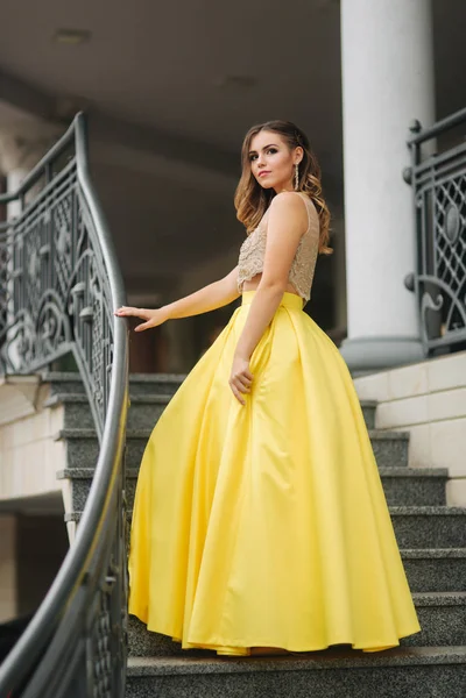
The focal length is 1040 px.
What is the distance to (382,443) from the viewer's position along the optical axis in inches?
183

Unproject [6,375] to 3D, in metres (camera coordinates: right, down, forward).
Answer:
(-1.05, 0.12, 4.82)

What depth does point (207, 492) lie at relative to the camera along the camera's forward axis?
3.01 m

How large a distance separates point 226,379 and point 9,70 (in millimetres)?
6862

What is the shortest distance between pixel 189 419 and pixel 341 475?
1.63ft

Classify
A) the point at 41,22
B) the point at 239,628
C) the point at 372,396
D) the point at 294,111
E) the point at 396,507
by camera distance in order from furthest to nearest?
the point at 294,111, the point at 41,22, the point at 372,396, the point at 396,507, the point at 239,628

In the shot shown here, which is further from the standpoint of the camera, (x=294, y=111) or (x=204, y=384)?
(x=294, y=111)

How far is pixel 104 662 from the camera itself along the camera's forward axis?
2.17 m

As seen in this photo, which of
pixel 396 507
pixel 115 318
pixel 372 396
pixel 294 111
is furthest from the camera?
pixel 294 111

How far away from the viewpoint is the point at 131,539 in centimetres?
307

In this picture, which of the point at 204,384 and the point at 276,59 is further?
the point at 276,59

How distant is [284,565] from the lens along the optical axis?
2.81 meters

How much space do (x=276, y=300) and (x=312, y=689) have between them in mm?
1111

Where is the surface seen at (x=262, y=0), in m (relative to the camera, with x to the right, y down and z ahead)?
(0.22, -2.60, 7.75)

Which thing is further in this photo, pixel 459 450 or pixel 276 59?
pixel 276 59

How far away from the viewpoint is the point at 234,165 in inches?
441

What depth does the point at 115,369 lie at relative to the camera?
298 centimetres

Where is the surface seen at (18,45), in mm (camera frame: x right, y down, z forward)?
(-1776, -2508, 8602)

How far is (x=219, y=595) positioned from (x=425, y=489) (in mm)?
1743

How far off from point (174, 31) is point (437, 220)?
3960mm

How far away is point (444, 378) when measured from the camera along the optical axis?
4.57 m

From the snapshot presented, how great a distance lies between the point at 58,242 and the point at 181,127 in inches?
221

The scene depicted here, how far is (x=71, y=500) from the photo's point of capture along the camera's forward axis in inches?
147
